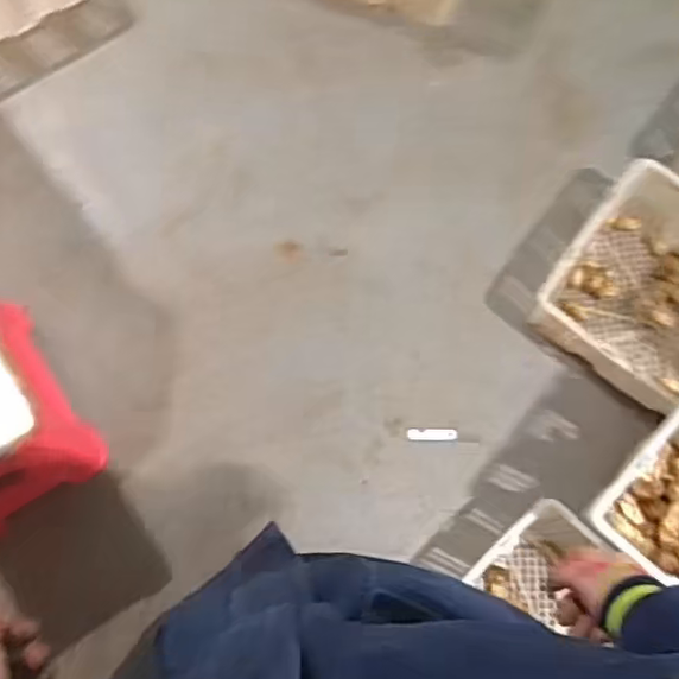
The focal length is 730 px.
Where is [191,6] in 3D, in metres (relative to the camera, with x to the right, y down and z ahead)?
(-0.307, -0.671, 1.468)

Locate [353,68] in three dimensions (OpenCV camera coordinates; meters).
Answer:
(0.017, -0.538, 1.472)

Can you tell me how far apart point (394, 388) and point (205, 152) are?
1.935 ft

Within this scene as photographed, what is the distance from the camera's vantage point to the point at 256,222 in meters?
1.40

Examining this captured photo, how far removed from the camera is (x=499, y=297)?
1408 millimetres

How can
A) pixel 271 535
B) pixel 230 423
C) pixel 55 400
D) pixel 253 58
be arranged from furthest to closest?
pixel 253 58 > pixel 230 423 > pixel 55 400 > pixel 271 535

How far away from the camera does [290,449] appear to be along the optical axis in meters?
1.30

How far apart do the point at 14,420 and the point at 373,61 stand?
980 millimetres

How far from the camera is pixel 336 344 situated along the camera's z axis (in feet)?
4.41

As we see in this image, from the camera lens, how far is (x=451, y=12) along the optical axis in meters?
1.43

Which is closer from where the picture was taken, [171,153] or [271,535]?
[271,535]

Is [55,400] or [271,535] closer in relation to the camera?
[271,535]

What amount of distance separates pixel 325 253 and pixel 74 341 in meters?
0.50

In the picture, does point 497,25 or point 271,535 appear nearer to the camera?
point 271,535

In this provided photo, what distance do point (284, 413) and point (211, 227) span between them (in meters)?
0.39

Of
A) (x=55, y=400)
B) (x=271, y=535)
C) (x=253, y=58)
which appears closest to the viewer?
(x=271, y=535)

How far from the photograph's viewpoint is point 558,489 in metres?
1.28

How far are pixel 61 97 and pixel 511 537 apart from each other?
1148mm

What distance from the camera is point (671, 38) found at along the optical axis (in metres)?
1.57

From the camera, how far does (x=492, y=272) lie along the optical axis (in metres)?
1.38

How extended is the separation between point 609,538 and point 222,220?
2.825ft

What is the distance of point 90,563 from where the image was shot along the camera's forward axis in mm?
1270

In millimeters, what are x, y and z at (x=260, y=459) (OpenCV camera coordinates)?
(-149, 218, 1293)
